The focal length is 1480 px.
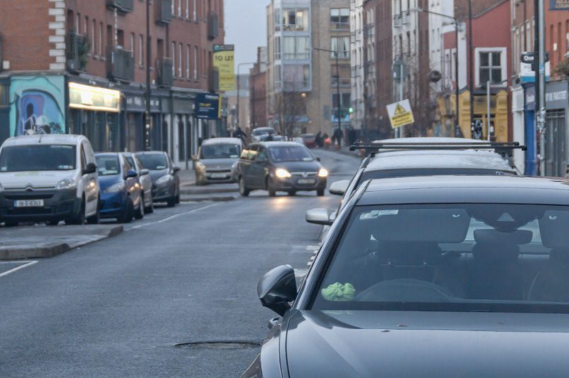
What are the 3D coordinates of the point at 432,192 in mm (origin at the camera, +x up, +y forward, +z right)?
(-17, 6468, 651)

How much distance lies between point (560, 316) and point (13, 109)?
52.3 metres

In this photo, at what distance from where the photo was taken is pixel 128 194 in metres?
34.8

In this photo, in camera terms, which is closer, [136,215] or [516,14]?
[136,215]

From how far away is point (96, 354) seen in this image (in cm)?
1178

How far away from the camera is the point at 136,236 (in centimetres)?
2759

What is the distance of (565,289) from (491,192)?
72 cm

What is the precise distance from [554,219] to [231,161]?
175ft

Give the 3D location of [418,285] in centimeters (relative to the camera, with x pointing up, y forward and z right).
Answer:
(-39, 594, 54)

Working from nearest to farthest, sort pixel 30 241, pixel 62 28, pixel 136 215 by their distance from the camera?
pixel 30 241, pixel 136 215, pixel 62 28

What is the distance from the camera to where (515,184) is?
6640mm

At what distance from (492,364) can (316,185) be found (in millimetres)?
42978

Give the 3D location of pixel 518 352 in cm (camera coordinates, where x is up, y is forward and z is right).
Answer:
(-55, 491, 78)

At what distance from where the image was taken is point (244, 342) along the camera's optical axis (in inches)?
487

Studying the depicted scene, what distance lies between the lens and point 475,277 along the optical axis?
592 cm

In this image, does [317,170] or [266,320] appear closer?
[266,320]

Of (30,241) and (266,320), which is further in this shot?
(30,241)

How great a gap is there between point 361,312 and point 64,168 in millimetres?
25718

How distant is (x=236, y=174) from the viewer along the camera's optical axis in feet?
195

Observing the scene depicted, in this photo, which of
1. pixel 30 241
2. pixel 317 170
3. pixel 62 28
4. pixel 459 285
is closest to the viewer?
pixel 459 285

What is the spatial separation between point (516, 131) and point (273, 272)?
70110mm

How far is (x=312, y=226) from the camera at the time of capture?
30.7 m

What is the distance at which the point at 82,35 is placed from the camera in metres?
59.6
